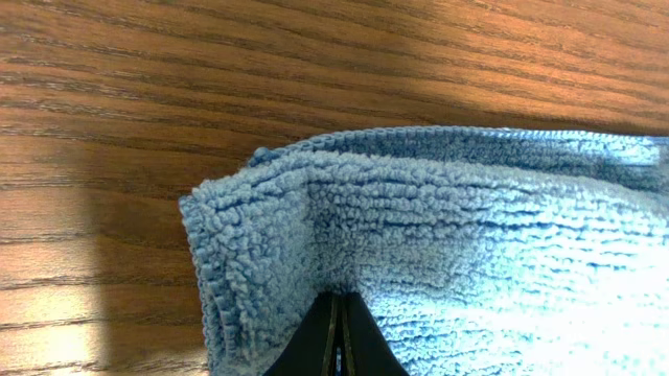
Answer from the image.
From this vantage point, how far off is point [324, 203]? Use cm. about 8.7 cm
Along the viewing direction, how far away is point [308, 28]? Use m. about 0.085 m
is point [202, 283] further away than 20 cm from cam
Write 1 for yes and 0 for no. 0
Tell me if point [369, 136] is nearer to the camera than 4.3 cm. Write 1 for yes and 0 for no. 0
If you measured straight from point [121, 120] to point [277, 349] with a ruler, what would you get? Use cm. about 6.6 cm
